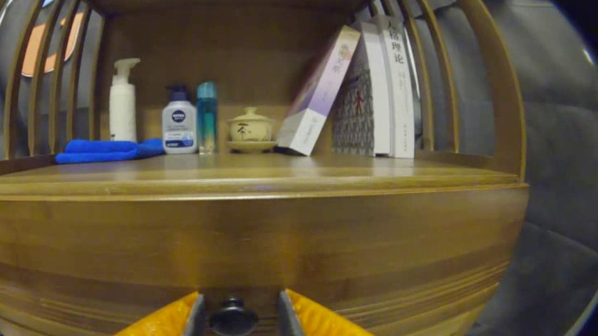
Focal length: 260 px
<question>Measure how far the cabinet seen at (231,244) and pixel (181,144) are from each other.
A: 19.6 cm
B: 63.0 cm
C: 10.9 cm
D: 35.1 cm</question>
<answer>D</answer>
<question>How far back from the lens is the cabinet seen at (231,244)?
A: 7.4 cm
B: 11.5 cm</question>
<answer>B</answer>
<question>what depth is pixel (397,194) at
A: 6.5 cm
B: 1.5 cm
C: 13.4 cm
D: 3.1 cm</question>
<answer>C</answer>
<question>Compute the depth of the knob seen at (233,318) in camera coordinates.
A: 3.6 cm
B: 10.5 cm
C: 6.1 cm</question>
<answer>B</answer>
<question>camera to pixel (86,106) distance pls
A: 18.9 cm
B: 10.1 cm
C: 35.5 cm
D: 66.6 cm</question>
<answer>C</answer>
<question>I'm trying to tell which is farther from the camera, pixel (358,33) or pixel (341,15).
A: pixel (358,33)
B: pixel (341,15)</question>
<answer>B</answer>
